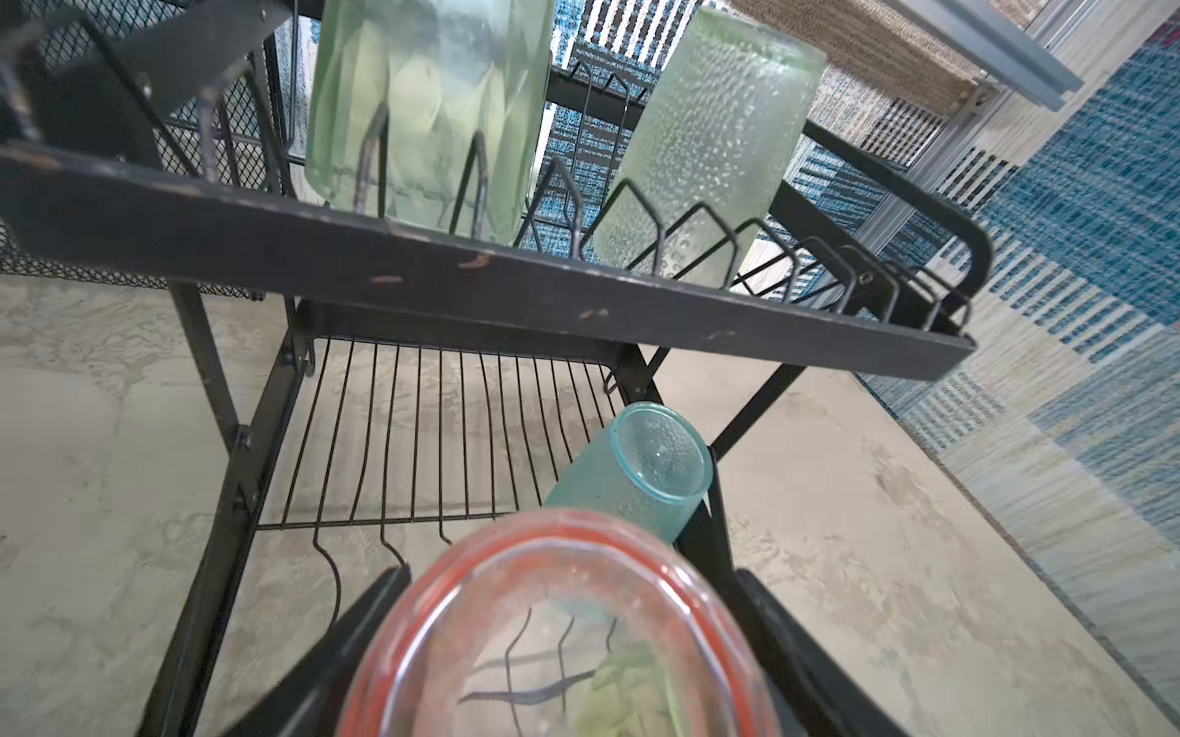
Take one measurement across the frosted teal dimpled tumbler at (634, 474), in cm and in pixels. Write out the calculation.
True size ≈ 6.2 cm
Opposite edges: (588, 446), (693, 510)
Size in pixels = √((693 − 588)² + (510 − 446)²) = 123 px
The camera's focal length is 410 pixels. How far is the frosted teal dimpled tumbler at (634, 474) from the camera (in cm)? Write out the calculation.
Depth = focal length × true size ÷ size in pixels = 410 × 6.2 ÷ 123 = 20.7 cm
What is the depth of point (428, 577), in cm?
6.9
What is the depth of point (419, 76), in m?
0.12
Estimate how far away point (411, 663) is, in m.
0.06
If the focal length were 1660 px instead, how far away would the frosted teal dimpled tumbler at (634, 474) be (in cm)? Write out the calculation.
Depth = focal length × true size ÷ size in pixels = 1660 × 6.2 ÷ 123 = 83.7 cm
